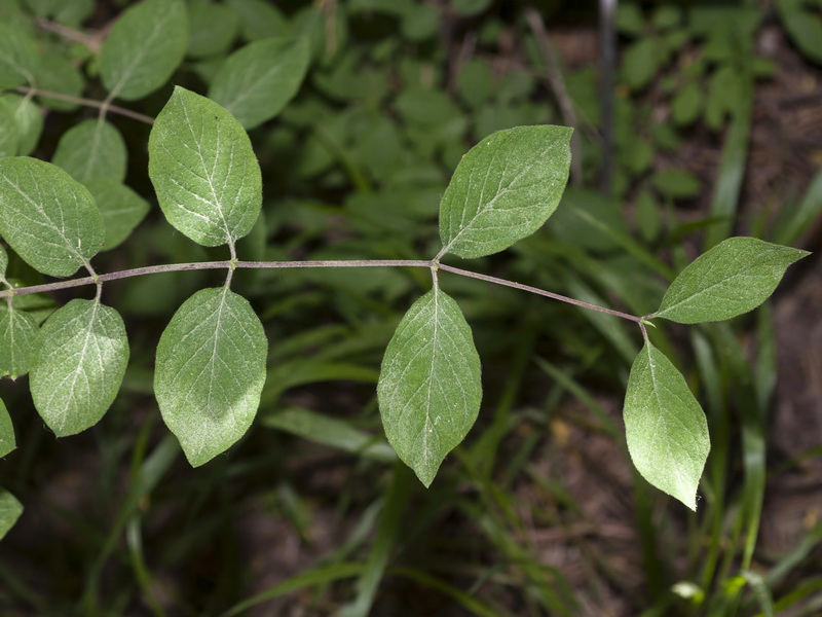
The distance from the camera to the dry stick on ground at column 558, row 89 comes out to 55.5 cm.
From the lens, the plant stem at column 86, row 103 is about 37.5 cm away.
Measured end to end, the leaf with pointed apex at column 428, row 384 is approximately 4.8 cm.
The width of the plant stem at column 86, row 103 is 0.2 cm.
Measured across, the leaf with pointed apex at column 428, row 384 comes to 2.5 cm.
